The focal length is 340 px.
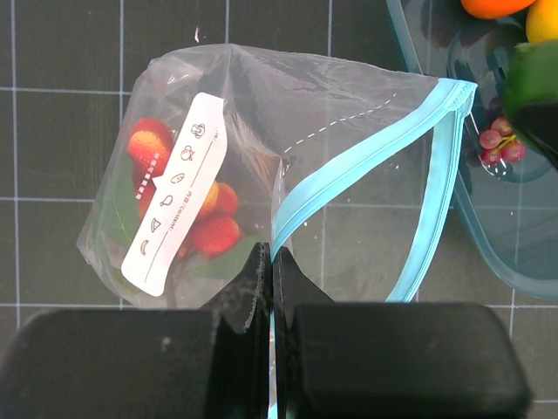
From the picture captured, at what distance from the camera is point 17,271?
34.4 centimetres

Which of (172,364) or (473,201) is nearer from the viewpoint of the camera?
(172,364)

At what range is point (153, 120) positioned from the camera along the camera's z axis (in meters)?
0.34

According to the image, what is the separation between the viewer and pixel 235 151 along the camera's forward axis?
345mm

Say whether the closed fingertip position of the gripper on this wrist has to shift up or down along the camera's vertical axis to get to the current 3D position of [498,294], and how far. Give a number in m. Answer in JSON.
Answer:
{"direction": "down", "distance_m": 0.073}

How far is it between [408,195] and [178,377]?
0.36 meters

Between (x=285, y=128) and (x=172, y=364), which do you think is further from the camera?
(x=285, y=128)

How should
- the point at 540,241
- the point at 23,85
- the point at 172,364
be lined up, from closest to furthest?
the point at 172,364
the point at 23,85
the point at 540,241

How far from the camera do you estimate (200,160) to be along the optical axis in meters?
0.33

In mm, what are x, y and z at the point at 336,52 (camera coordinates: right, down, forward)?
(59, -163, 350)

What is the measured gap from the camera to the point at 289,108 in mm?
346

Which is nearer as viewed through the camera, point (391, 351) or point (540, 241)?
point (391, 351)

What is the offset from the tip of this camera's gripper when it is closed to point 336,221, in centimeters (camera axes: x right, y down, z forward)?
(6.3, -0.8, 20.9)

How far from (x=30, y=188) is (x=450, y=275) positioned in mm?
445

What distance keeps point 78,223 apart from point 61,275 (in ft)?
0.18

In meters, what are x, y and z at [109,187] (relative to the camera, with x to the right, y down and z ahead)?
(-0.171, -0.024, 0.341)

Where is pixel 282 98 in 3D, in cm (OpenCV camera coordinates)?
(0.2, -11.5, 34.6)

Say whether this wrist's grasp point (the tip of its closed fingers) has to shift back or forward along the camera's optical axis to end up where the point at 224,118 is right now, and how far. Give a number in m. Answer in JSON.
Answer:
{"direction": "forward", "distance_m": 0.193}

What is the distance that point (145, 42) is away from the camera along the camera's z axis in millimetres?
339

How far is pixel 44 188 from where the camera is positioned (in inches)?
13.44

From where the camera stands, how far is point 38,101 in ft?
1.10

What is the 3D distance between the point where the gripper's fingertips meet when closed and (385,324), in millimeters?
117

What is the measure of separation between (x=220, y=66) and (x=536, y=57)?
261mm

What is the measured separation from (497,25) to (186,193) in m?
0.36

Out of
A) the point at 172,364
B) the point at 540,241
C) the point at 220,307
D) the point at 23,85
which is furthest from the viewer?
the point at 540,241

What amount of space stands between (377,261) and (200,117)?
0.23 meters

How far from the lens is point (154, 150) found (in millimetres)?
336
